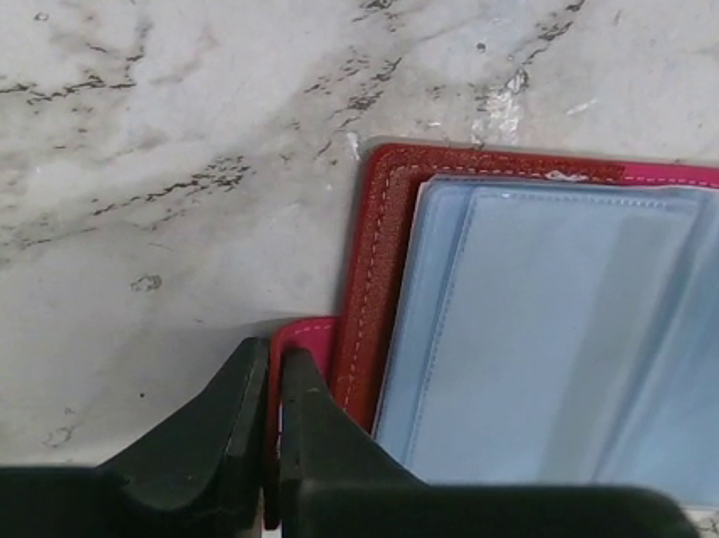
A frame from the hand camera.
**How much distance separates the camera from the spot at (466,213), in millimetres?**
142

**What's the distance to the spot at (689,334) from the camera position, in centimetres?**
17.0

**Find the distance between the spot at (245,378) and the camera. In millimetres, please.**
115

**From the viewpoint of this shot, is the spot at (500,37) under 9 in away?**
Yes.

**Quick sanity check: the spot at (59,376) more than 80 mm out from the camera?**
Yes.

